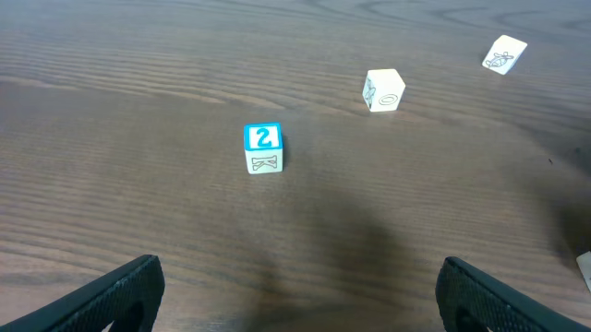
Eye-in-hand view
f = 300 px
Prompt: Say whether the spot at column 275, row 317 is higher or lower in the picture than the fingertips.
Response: lower

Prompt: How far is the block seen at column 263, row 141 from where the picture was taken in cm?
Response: 23.7

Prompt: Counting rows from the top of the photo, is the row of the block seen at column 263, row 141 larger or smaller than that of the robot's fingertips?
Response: smaller

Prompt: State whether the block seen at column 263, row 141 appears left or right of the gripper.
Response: left

